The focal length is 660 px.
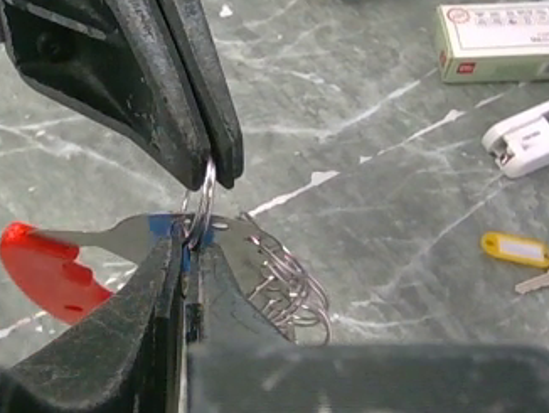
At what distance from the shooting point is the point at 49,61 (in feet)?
0.59

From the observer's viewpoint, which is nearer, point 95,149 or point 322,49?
point 95,149

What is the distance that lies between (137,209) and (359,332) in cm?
17.5

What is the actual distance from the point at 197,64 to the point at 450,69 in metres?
0.42

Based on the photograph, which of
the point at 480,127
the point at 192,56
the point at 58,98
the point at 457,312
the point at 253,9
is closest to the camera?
the point at 192,56

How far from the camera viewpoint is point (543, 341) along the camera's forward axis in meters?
0.45

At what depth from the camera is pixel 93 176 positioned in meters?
0.48

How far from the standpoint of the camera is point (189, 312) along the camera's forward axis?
10.3 cm

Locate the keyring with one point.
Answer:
[204,208]

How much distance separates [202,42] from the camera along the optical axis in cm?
14.1

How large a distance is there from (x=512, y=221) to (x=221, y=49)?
0.26 meters

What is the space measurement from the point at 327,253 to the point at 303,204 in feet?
0.13

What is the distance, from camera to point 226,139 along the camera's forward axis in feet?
0.46

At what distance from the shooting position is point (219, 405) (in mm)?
33

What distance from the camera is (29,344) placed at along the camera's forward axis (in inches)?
16.53

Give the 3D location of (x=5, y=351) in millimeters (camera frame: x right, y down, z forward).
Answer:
(-173, 93, 416)

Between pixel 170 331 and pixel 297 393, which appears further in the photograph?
pixel 170 331

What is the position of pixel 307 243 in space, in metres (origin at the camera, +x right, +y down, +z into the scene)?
(0.022, 0.025, 0.467)
